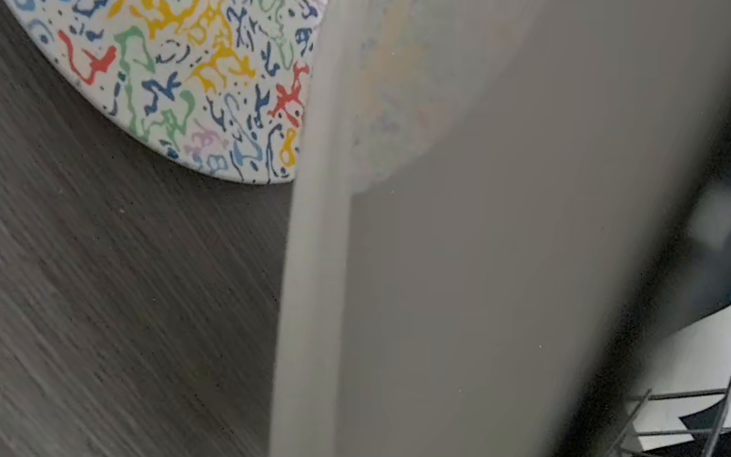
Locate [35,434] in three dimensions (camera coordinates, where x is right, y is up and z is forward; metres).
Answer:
(-0.099, -0.057, 0.179)

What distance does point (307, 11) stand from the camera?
0.960ft

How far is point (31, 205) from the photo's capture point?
18.2 centimetres

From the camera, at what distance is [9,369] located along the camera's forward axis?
174 mm

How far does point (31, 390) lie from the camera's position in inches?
7.06

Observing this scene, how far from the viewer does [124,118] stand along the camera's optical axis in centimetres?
19.7

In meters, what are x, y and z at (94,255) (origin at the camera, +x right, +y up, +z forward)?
(-0.091, -0.008, 0.198)

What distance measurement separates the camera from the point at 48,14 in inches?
7.09

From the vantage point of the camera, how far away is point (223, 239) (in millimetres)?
246

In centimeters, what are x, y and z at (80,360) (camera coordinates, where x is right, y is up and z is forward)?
(-9.2, -3.9, 19.3)

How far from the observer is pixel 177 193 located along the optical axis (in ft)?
0.748

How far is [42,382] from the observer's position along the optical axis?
18.2cm
